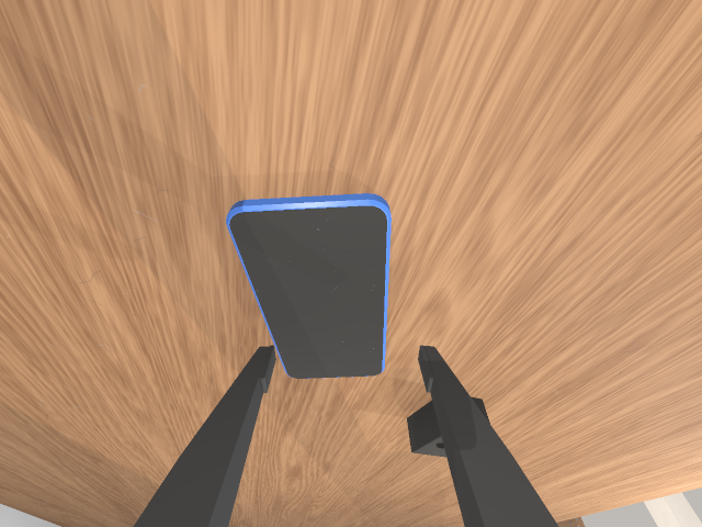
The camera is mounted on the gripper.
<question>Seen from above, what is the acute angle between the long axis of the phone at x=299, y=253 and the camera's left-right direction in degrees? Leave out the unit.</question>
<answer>87</answer>
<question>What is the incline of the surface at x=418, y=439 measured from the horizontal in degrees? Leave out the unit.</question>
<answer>90</answer>
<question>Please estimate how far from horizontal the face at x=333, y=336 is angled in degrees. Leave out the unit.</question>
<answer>0</answer>
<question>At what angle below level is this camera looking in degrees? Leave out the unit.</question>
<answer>47</answer>
